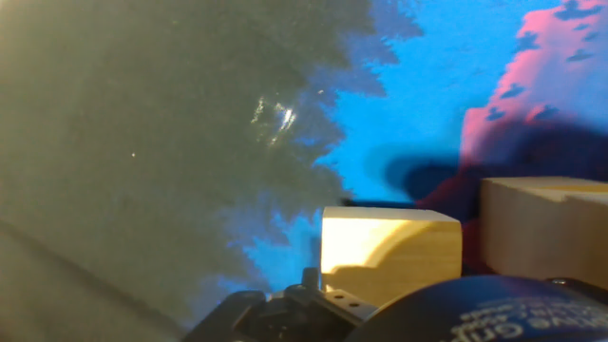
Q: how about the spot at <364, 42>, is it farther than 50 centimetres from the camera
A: no
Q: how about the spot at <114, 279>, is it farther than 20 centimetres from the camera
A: yes
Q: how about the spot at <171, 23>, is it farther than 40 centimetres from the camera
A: no
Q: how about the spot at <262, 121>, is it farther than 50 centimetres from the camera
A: no
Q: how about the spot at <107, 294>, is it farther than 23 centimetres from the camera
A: yes
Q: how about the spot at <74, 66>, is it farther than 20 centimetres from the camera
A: yes
